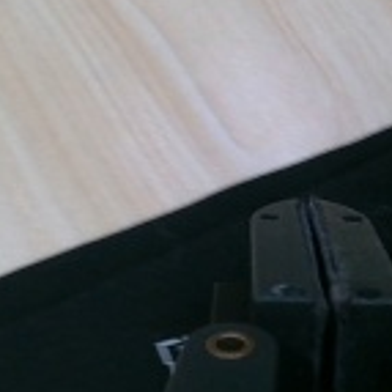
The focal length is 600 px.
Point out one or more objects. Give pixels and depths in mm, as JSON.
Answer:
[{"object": "black glove", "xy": [78, 330], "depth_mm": 100}]

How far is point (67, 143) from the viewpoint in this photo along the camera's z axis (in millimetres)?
142

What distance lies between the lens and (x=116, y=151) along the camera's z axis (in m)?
0.14

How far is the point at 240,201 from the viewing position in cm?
12.0

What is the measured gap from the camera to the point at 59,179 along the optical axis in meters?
0.14

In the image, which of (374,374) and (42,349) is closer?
(374,374)

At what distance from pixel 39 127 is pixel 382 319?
0.327ft

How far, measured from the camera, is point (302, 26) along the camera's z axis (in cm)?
15.3

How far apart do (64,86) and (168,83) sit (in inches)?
1.01

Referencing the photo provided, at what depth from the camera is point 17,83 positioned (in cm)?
15.1

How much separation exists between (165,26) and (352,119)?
0.05m

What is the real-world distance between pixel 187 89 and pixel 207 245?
0.169 ft

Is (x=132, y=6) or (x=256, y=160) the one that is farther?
(x=132, y=6)

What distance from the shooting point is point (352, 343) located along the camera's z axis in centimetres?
7.2

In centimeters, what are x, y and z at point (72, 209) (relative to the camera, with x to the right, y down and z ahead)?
(-2.7, 0.3, 13.4)

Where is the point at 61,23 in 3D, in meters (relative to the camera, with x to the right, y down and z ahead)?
(-0.034, -0.045, 0.159)

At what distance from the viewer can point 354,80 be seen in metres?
0.14

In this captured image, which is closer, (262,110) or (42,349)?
(42,349)
